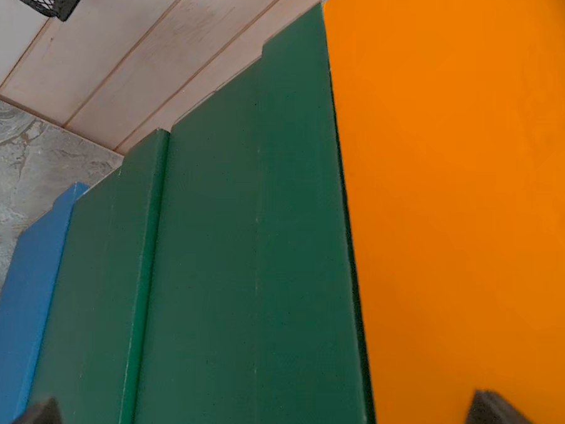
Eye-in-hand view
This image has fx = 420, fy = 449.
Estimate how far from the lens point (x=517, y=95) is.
11.9 centimetres
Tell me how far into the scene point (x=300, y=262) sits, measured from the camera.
15.2 centimetres
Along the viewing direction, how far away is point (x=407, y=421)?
11.5 centimetres
